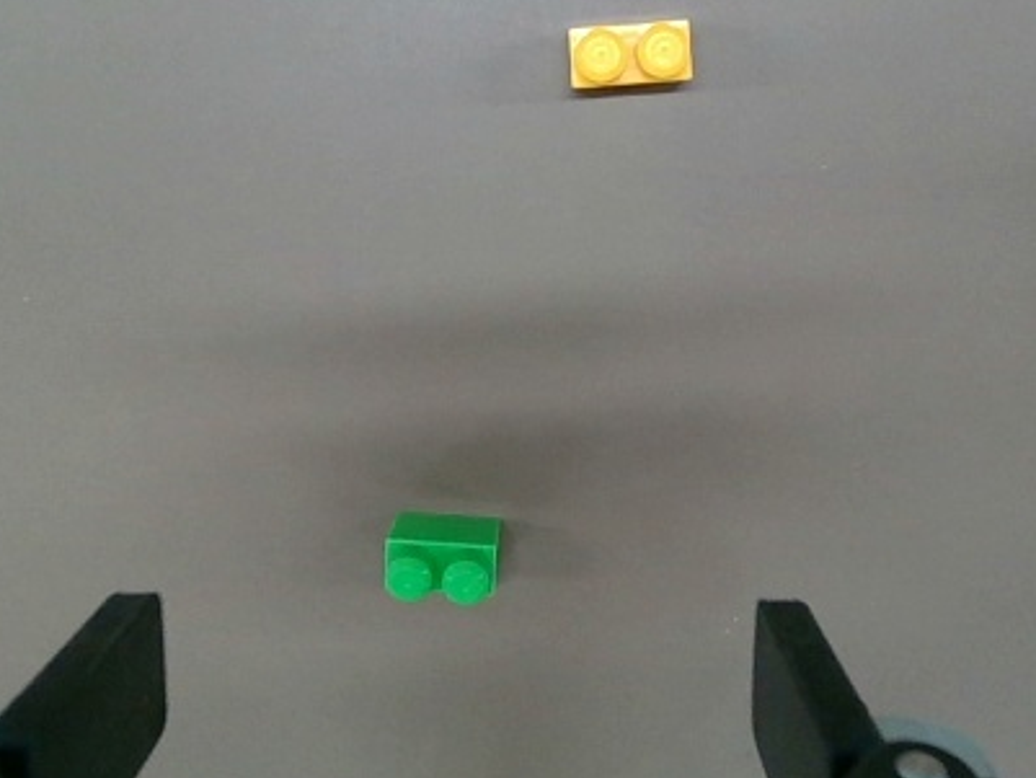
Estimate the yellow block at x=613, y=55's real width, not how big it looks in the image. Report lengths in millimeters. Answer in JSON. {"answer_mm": 33}
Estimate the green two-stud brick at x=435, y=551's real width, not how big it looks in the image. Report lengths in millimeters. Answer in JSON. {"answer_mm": 43}
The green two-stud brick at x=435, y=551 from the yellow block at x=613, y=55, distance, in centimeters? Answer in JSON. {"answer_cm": 29.5}
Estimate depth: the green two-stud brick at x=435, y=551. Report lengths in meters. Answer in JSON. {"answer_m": 0.571}
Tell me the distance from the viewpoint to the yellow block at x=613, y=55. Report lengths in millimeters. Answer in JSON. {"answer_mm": 514}
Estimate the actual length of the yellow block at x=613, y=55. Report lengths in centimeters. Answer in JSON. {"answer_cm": 6.1}
